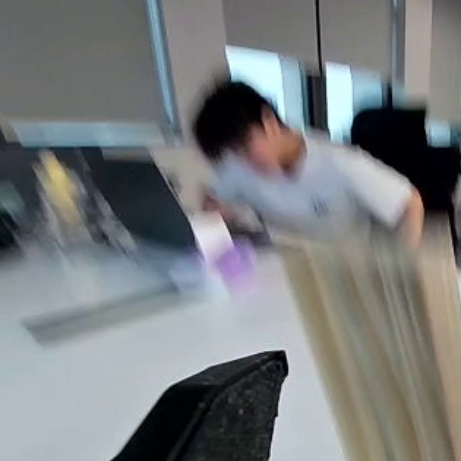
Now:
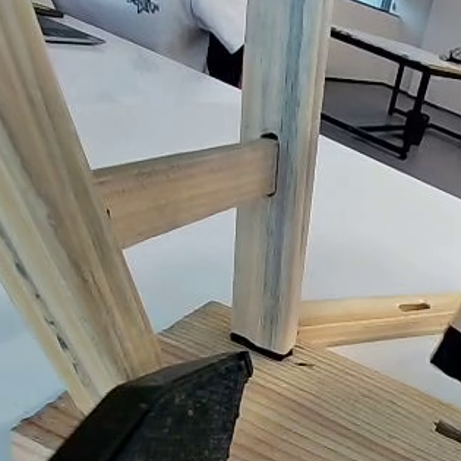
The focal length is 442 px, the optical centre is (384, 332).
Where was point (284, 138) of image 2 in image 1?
out of view
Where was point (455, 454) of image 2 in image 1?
out of view
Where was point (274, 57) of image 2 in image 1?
out of view
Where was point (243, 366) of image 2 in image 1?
on the gripper
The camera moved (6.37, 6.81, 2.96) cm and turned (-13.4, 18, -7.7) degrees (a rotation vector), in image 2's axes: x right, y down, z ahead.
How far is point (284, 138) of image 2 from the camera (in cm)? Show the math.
In image 1: out of view, so can't triangulate
Depth ≈ 21.6 cm
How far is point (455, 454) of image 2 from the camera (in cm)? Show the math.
In image 1: out of view, so can't triangulate
Depth ≈ 25.2 cm
